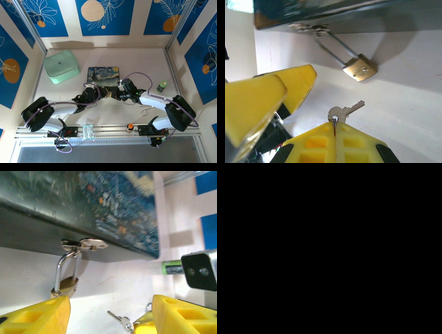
<question>Does the clasp at [85, 244] sit on the left-hand side of the gripper in this picture?</question>
<answer>yes</answer>
<question>camera to the clasp at [85, 244] distance pls
Measure in millimetres. Use a full sentence.</question>
<answer>Seen from the camera, the clasp at [85, 244] lies at a depth of 91 millimeters.</answer>
<question>In image space from the wrist cam, does the gripper go up or down toward the clasp at [85, 244]? Use a full sentence.</question>
<answer>In the camera picture, the jaws need to travel toward the clasp at [85, 244] by going up.</answer>
